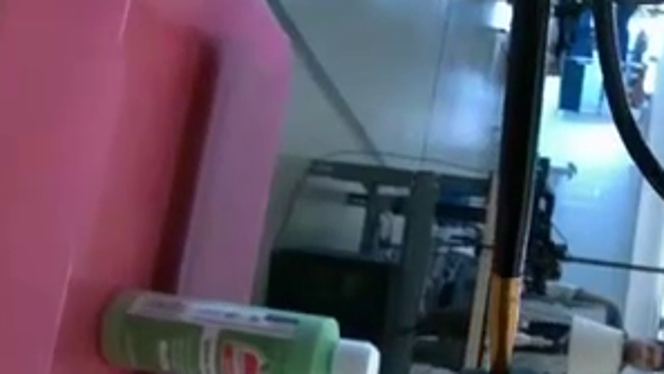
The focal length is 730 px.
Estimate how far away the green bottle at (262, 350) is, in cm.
42.8
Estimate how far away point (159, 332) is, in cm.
42.1
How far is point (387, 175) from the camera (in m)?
3.201
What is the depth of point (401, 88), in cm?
437.6
